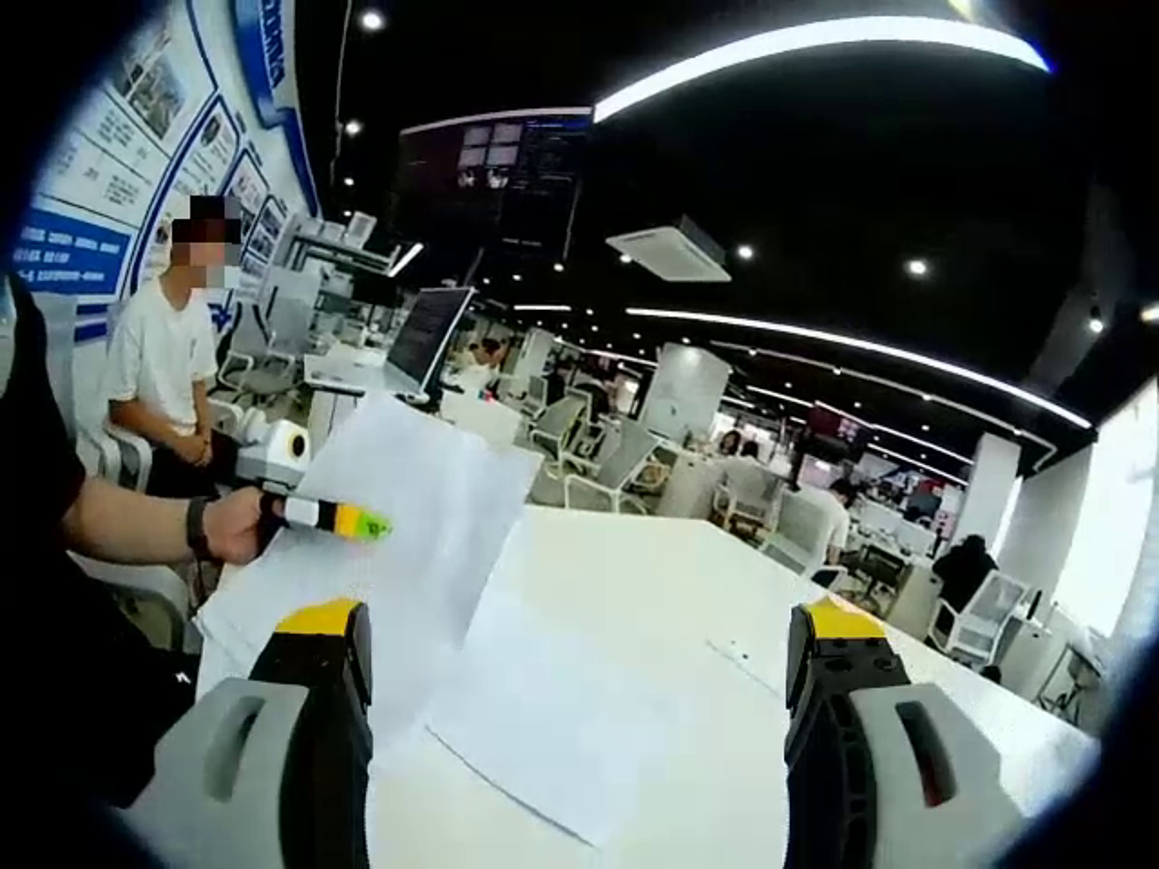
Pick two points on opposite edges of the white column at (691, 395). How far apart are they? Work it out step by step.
True span ~ 99.2 cm
Endpoints: (653, 381), (717, 405)
Span in pixels = sqrt((717 - 653)**2 + (405 - 381)**2) = 68 px
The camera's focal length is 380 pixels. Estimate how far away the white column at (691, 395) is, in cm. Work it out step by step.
Distance from the camera = focal length * true span / span in pixels = 380 * 99.2 / 68 = 554.4 cm
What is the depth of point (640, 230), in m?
3.00
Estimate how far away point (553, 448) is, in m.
3.11
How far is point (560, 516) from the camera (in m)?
0.78
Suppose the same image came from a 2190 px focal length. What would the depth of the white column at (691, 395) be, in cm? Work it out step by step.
Distance from the camera = focal length * true span / span in pixels = 2190 * 99.2 / 68 = 3194.8 cm
